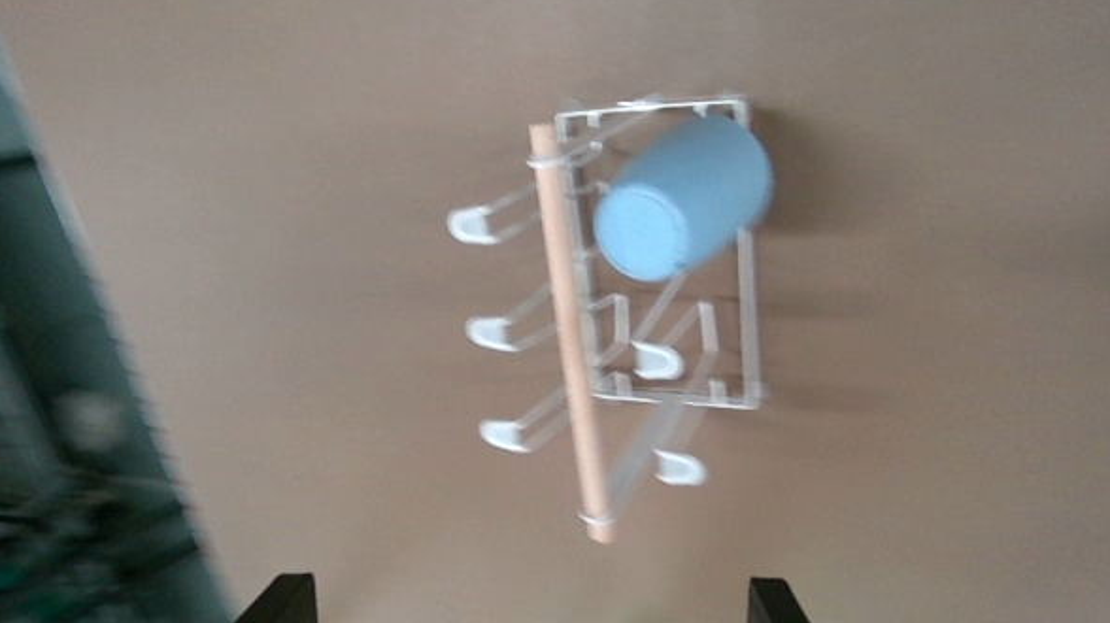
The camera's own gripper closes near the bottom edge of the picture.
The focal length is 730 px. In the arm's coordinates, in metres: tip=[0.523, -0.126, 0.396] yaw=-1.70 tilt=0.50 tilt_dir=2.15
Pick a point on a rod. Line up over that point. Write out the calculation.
Rod: pixel (569, 336)
Where the gripper would land: (781, 218)
Offset right in the image ≈ -0.086 m
Offset up in the image ≈ -0.031 m
Image right, in the arm's axes = (cos(yaw), sin(yaw)) = (cos(-1.70), sin(-1.70)) = (-0.129, -0.992)
Image up, in the arm's axes = (-sin(yaw), cos(yaw)) = (0.992, -0.129)
Move = offset right * image right + offset up * image up = -0.086 * (-0.129, -0.992) + (-0.031) * (0.992, -0.129) = (-0.020, 0.089) m
Goal = tip + move = (0.523, -0.126) + (-0.020, 0.089) = (0.503, -0.037) m
Length of the move = sqrt((-0.020)^2 + 0.089^2) = 0.091 m
Lined up to begin with (within 0.02 m)? 0.091 >= 0.02, so no
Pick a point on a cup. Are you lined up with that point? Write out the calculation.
Cup: pixel (682, 201)
Where the gripper would land: (781, 218)
Offset right in the image ≈ -0.030 m
Offset up in the image ≈ 0.043 m
Image right, in the arm's axes = (cos(yaw), sin(yaw)) = (cos(-1.70), sin(-1.70)) = (-0.129, -0.992)
Image up, in the arm's axes = (-sin(yaw), cos(yaw)) = (0.992, -0.129)
Move = offset right * image right + offset up * image up = -0.030 * (-0.129, -0.992) + 0.043 * (0.992, -0.129) = (0.047, 0.024) m
Goal = tip + move = (0.523, -0.126) + (0.047, 0.024) = (0.570, -0.102) m
Length of the move = sqrt(0.047^2 + 0.024^2) = 0.053 m
Lined up (within 0.02 m)? 0.053 >= 0.02, so no
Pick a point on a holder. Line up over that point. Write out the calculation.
Holder: pixel (746, 329)
Where the gripper would land: (781, 218)
Offset right in the image ≈ -0.018 m
Offset up in the image ≈ -0.086 m
Image right, in the arm's axes = (cos(yaw), sin(yaw)) = (cos(-1.70), sin(-1.70)) = (-0.129, -0.992)
Image up, in the arm's axes = (-sin(yaw), cos(yaw)) = (0.992, -0.129)
Move = offset right * image right + offset up * image up = -0.018 * (-0.129, -0.992) + (-0.086) * (0.992, -0.129) = (-0.083, 0.029) m
Goal = tip + move = (0.523, -0.126) + (-0.083, 0.029) = (0.440, -0.097) m
Length of the move = sqrt((-0.083)^2 + 0.029^2) = 0.088 m
Lined up to begin with (within 0.02 m)? 0.088 >= 0.02, so no
